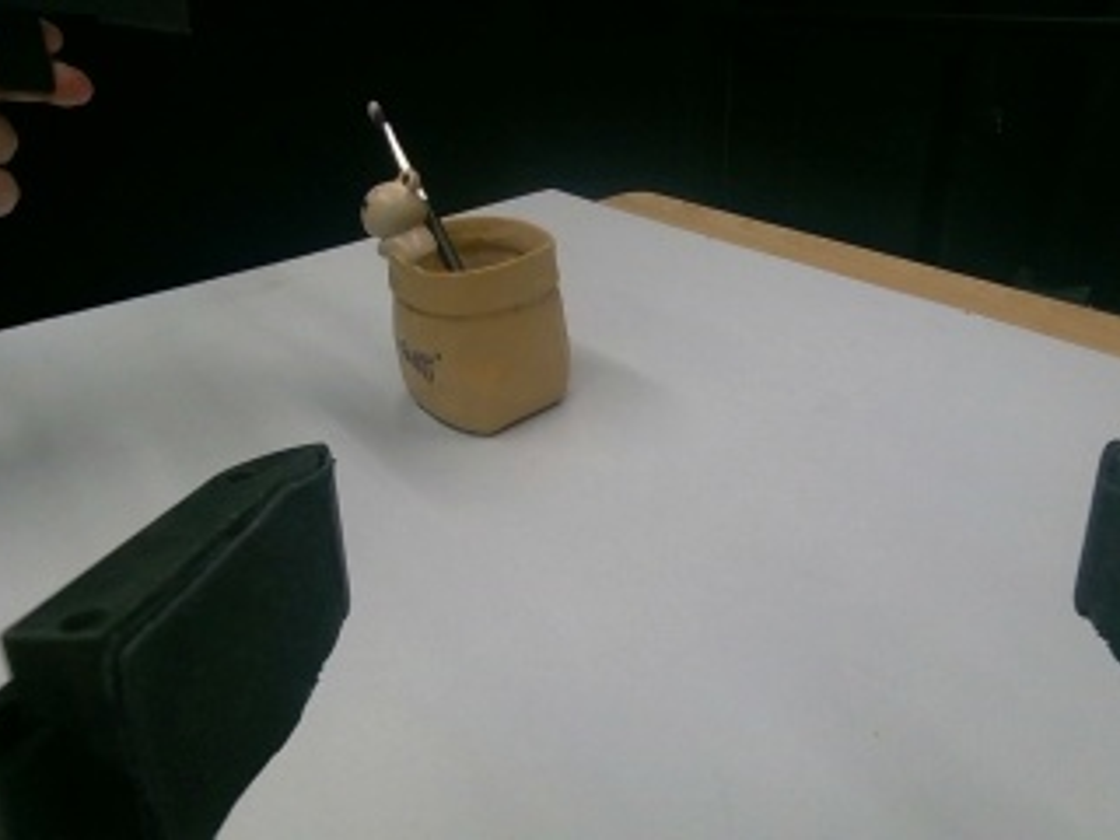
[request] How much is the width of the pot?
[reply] approximately 7.2 centimeters
